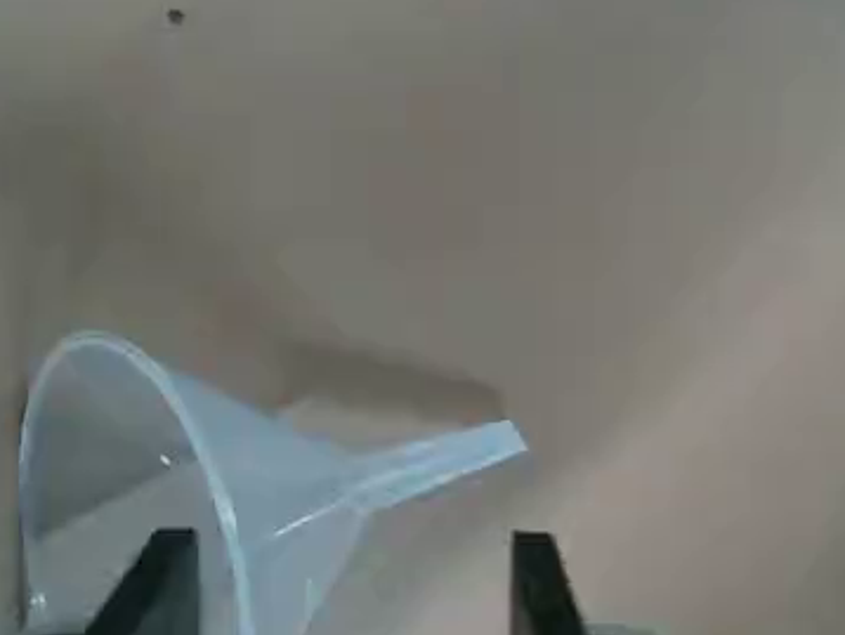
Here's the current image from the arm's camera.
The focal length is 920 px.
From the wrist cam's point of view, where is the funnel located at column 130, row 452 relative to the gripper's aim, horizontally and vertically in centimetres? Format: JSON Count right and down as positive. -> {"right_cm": -5.9, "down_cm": -0.5}
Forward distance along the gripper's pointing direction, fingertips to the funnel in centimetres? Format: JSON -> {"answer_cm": 6.3}
